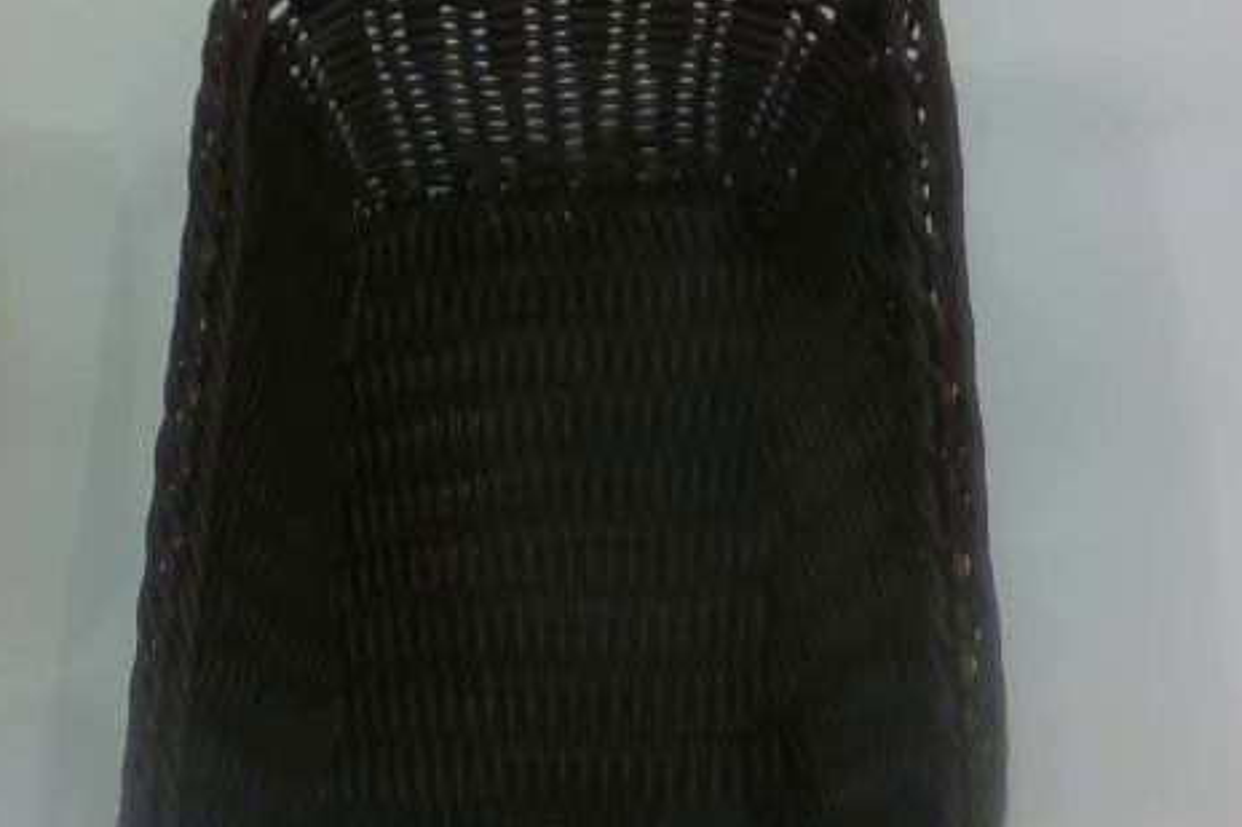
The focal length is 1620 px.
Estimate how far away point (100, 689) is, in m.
0.504
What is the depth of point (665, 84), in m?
0.502
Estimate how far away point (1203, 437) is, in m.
0.486
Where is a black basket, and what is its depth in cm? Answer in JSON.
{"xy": [566, 528], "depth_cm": 48.2}
